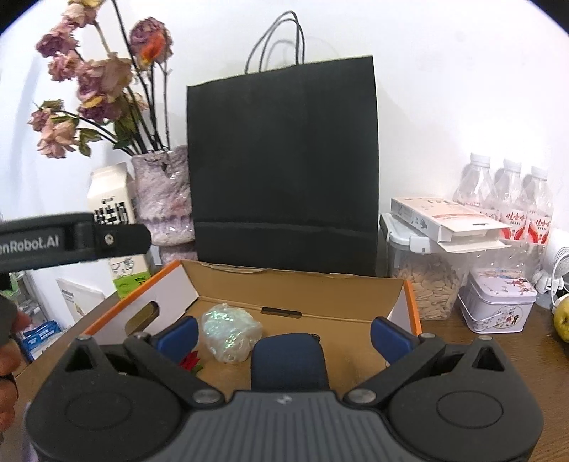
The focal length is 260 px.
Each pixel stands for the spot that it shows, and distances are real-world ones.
* **direct distance the point at 201,222–the point at 185,113:** 0.23 metres.
* **direct distance the point at 338,141–the point at 224,256:** 0.22 metres.
* **direct distance the point at 117,334–the point at 323,264:** 0.27 metres.
* **depth difference (the point at 224,256 farther than the point at 117,334):** 0.11 metres.
* **the point at 201,222/the point at 338,141 farther from lens:** The point at 201,222.
* **the point at 323,264 depth from viewpoint:** 0.32 metres.
* **farther from lens, the point at 112,218 or the point at 185,113:** The point at 185,113.
